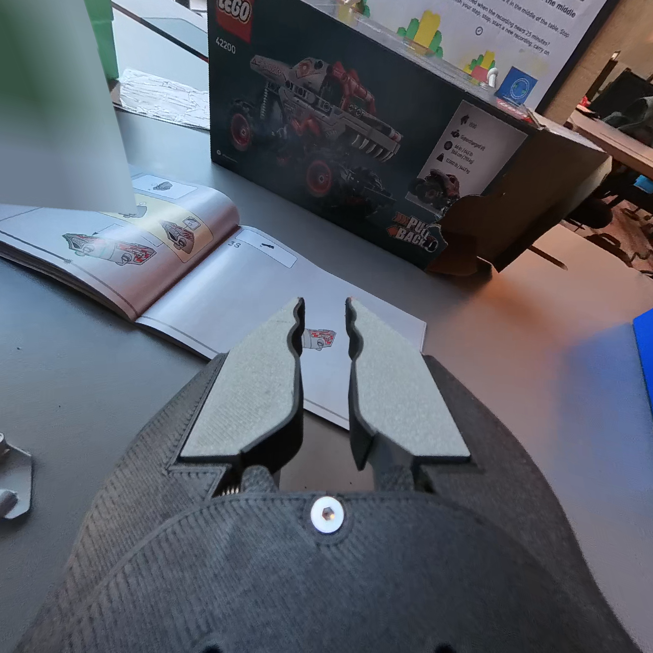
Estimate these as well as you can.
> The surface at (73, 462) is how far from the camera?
roughly 5.1 in
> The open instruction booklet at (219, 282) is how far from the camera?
roughly 8.0 in
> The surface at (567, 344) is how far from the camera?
roughly 12.2 in
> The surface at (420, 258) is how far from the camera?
roughly 11.5 in
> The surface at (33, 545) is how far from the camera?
roughly 4.4 in
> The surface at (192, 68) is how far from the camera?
roughly 15.7 in
